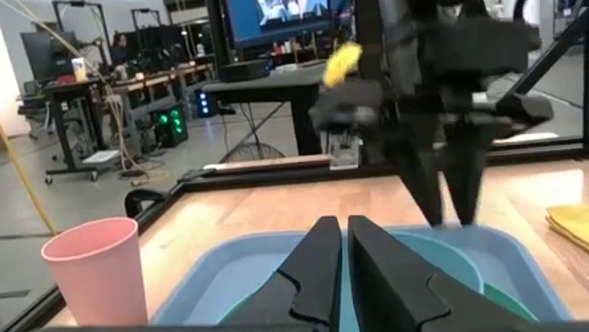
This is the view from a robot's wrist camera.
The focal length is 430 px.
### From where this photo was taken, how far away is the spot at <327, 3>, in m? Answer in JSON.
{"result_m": 1.61}

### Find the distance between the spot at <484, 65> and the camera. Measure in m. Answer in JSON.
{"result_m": 0.28}

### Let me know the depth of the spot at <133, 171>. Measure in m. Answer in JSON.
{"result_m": 4.28}

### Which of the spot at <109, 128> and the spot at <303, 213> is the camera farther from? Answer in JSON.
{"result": "spot at <109, 128>"}

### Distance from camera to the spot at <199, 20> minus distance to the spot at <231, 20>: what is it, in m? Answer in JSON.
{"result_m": 4.29}

